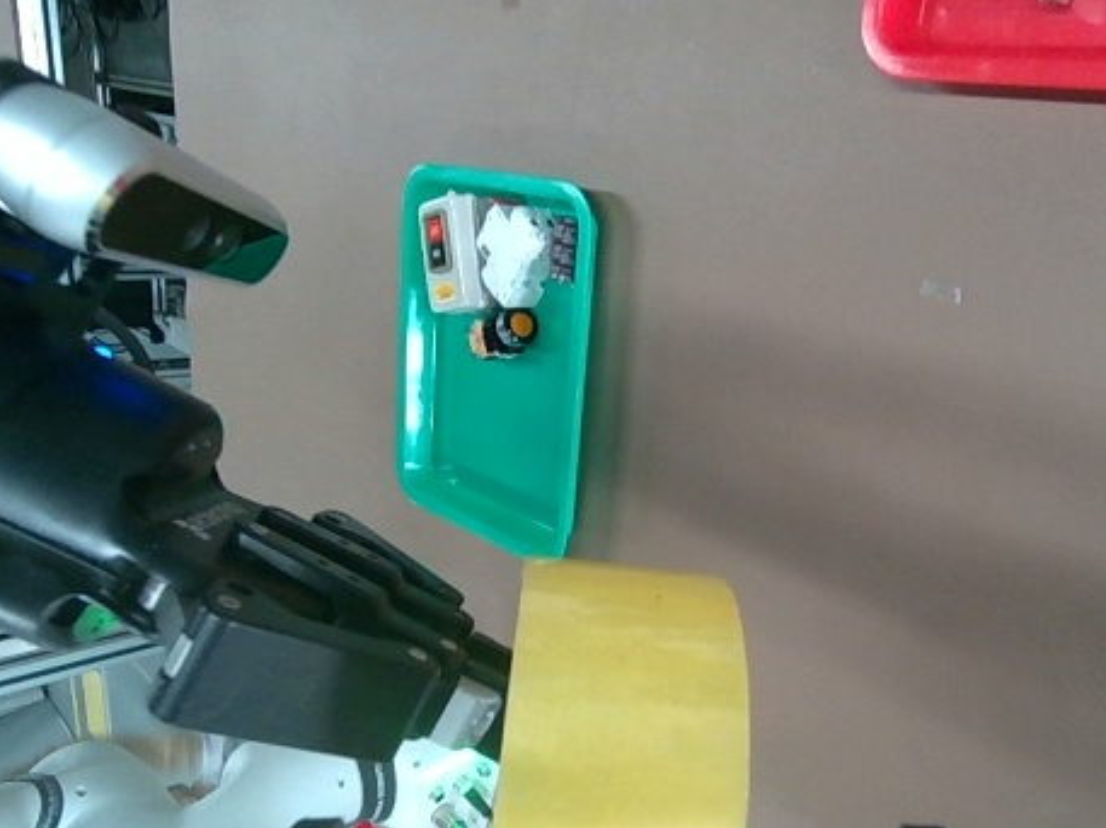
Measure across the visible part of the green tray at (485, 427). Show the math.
Real span ≈ 33.4 cm
Edge pixels: (481, 533), (502, 173)
Span in pixels = sqrt((502 - 481)^2 + (533 - 173)^2) = 361 px
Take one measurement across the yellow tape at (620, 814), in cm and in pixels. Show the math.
Real span ≈ 5.6 cm
Edge pixels: (500, 797), (743, 826)
Span in pixels = sqrt((743 - 500)^2 + (826 - 797)^2) = 245 px
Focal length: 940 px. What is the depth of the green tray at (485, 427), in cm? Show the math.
Distance = focal length * real span / span in pixels = 940 * 33.4 / 361 = 87.0 cm
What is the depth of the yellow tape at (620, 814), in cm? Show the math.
Distance = focal length * real span / span in pixels = 940 * 5.6 / 245 = 21.5 cm
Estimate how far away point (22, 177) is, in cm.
24.8
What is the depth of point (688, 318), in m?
0.73
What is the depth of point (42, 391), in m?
0.26
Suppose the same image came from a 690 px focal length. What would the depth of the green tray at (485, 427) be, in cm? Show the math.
Distance = focal length * real span / span in pixels = 690 * 33.4 / 361 = 63.8 cm
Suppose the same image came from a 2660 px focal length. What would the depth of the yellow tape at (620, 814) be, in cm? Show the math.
Distance = focal length * real span / span in pixels = 2660 * 5.6 / 245 = 60.8 cm
